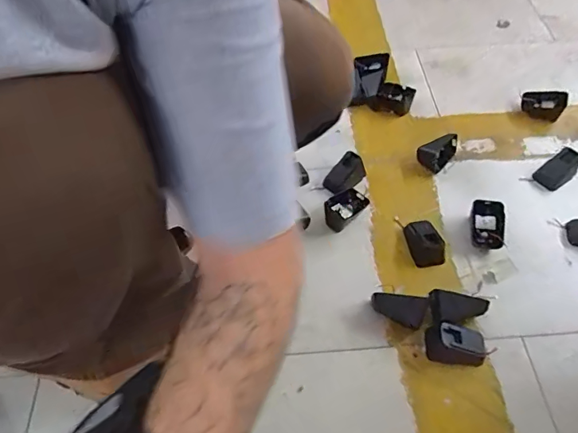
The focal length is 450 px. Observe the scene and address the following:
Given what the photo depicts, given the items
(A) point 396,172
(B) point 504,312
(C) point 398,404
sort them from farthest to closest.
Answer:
(A) point 396,172 > (B) point 504,312 > (C) point 398,404

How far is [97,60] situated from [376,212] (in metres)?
0.520

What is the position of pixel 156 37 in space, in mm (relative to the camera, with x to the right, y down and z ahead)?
(-62, -83, 208)

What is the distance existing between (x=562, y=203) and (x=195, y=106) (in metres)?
0.680

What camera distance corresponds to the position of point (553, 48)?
925mm

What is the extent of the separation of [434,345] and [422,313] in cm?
4.0

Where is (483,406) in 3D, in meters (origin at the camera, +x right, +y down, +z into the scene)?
(0.224, 0.220, 0.515)

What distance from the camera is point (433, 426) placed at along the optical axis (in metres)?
0.515

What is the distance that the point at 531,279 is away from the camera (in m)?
0.622

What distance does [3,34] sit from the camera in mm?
170

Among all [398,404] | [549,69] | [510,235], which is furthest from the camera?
[549,69]

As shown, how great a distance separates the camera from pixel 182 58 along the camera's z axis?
0.212 metres

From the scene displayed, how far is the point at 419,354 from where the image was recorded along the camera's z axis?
0.557 metres

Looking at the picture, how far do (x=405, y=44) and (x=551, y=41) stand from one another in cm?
30.5

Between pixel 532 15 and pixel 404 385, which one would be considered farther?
pixel 532 15

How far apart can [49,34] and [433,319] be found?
516mm

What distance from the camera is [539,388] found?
530 millimetres

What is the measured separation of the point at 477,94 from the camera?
85.2cm

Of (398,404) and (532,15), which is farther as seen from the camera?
(532,15)

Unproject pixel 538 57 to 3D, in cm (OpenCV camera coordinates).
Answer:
(51.3, -32.7, 91.9)

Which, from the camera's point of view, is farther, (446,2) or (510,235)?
(446,2)

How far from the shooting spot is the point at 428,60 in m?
0.877

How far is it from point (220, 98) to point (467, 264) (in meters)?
0.512
